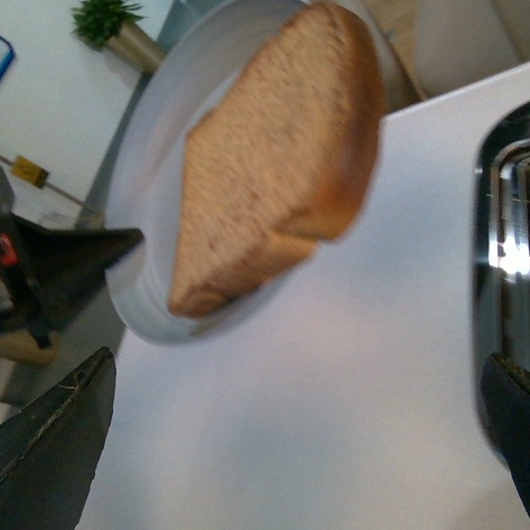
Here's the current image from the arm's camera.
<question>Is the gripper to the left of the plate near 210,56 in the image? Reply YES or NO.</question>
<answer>NO</answer>
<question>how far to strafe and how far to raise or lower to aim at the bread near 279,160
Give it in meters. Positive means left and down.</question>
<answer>[0.002, -0.022]</answer>
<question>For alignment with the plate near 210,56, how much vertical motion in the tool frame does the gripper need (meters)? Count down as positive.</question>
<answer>-0.044</answer>
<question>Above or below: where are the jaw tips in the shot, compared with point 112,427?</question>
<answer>above</answer>
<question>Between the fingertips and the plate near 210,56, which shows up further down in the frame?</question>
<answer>the fingertips</answer>
